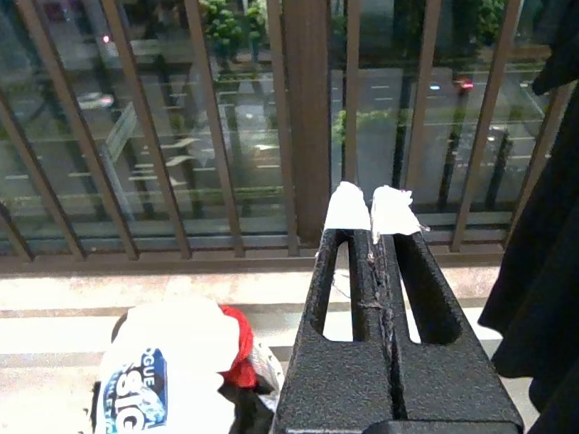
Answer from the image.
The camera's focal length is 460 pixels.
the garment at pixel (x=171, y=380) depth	79.4 cm.
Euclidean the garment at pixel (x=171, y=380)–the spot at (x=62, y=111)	52.7 cm.
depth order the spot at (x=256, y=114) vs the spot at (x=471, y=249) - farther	The spot at (x=471, y=249).
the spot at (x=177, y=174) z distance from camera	99.1 cm.
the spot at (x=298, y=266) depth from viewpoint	111.0 cm.
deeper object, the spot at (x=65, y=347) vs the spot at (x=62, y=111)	The spot at (x=65, y=347).
